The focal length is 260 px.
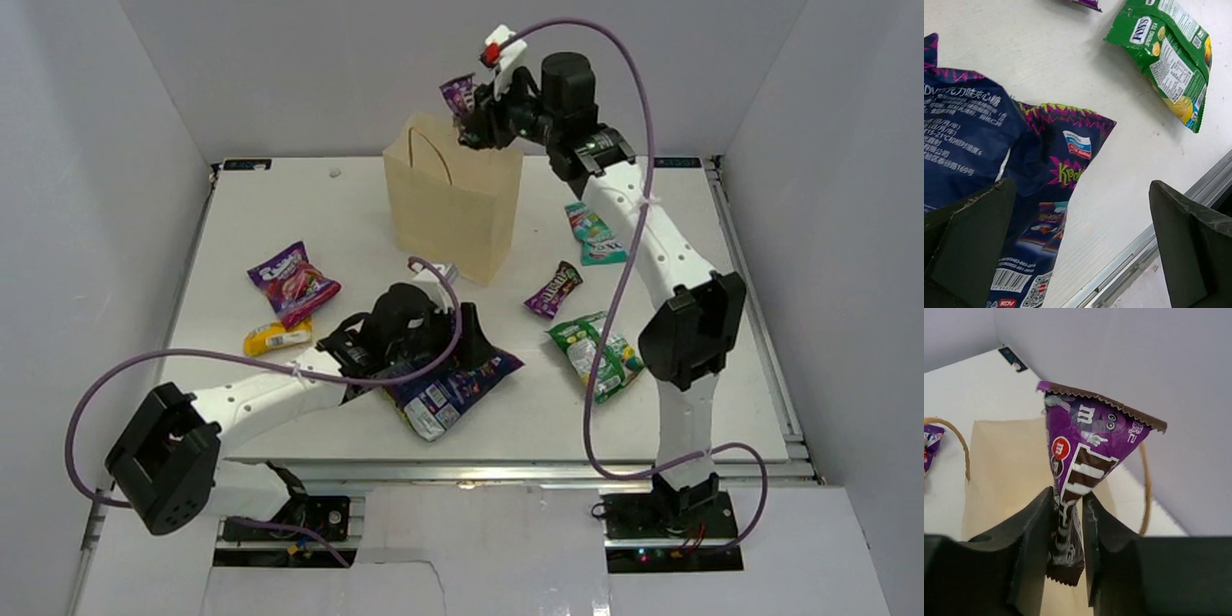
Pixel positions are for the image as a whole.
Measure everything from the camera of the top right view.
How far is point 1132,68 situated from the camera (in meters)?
0.315

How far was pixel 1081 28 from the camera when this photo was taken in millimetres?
281

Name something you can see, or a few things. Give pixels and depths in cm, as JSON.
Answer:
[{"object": "green bag", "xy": [1172, 56], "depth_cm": 29.4}, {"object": "large dark blue bag", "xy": [945, 128], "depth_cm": 15.4}]

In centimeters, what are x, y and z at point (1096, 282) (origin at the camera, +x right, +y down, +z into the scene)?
(2.2, 14.7, 28.9)

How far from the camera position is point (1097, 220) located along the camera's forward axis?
0.290m

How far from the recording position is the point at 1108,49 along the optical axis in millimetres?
298

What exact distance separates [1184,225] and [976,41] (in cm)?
22.8

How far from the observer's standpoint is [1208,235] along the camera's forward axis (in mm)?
71

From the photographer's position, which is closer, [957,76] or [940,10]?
[957,76]

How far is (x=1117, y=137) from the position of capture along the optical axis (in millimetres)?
304

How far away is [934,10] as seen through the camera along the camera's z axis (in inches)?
8.46

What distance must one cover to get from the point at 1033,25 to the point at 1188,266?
0.250m

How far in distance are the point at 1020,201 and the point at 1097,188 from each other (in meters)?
0.137

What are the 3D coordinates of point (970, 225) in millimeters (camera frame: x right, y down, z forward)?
(-40, 27, 98)

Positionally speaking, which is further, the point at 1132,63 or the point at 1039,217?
the point at 1132,63

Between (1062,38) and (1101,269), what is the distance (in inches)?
10.23

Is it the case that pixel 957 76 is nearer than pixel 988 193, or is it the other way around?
pixel 988 193

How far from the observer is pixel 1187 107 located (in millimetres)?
307
